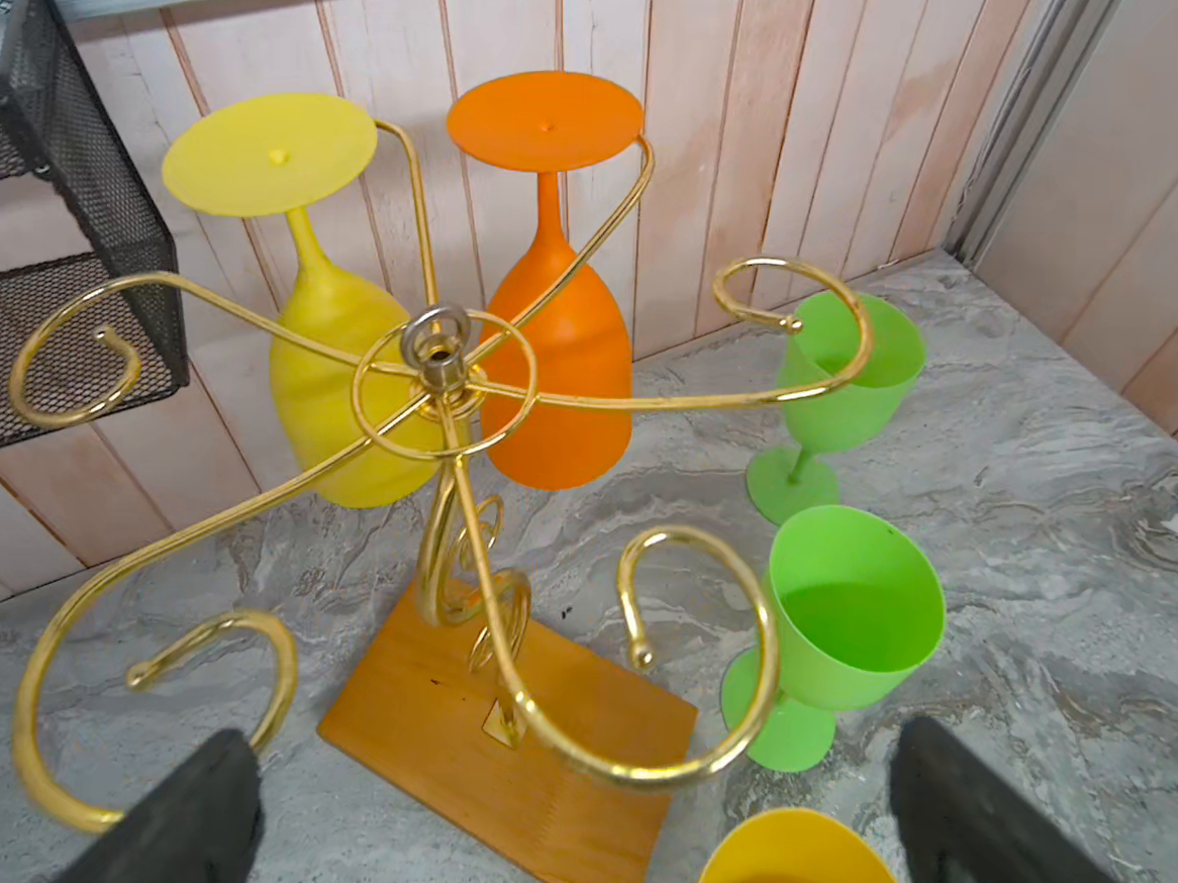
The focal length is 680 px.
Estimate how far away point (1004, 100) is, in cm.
64.6
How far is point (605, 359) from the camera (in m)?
0.29
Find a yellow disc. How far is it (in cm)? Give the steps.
Position in the image: (272, 154)
Edge pixels: (166, 185), (374, 125)
Size in the image = √((374 - 166)² + (185 - 125)²) = 216 px
Actual size ≈ 7.3 cm
Distance from the camera = focal length × actual size / size in the image = 680 × 7.3 / 216 = 23.0 cm
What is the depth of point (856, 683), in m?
0.31
